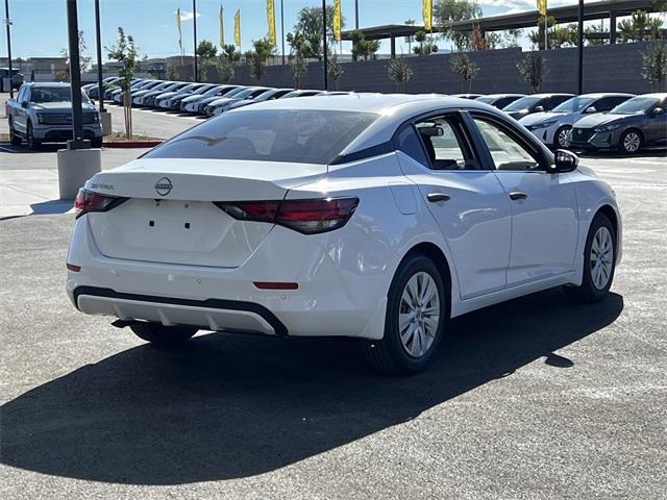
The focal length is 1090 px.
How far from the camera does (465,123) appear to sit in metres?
7.26

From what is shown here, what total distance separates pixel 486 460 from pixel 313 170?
193 cm

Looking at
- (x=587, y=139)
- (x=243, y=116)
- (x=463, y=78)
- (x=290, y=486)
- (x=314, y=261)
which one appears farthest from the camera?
(x=463, y=78)

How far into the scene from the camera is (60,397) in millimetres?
5988

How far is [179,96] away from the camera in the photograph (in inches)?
2154

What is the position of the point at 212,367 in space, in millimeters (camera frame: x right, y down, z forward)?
(-737, 712, 6648)

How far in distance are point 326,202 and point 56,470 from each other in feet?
6.34

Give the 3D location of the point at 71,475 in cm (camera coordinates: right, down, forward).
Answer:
(-114, 98, 474)

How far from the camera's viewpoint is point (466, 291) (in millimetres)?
6871

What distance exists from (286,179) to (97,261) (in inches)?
47.3

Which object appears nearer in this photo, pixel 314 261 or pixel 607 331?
pixel 314 261

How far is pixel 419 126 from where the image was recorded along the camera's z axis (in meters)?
6.84

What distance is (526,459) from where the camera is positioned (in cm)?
491

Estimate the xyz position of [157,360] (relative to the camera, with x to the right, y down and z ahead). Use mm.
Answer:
(-1096, 693, 6832)

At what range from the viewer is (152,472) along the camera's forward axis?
4762 millimetres

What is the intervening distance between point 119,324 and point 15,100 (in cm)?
2610

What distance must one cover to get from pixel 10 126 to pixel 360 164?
26.8m

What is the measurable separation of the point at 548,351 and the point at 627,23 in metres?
63.5

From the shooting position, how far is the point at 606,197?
28.1 feet

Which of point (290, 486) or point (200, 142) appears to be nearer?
point (290, 486)

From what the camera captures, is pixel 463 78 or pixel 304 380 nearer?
pixel 304 380

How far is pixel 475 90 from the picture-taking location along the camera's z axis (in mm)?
64938

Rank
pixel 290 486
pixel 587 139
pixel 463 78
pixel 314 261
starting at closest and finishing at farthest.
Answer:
pixel 290 486
pixel 314 261
pixel 587 139
pixel 463 78
